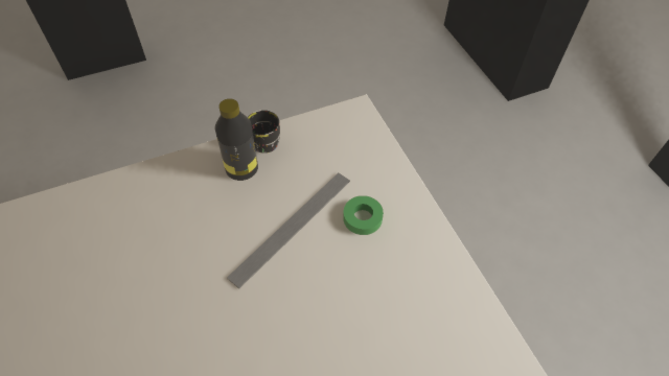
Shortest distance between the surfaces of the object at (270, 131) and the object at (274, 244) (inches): 4.7
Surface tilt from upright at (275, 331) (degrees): 90
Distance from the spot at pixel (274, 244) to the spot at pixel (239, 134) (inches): 7.2
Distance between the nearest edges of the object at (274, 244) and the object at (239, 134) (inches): 4.3
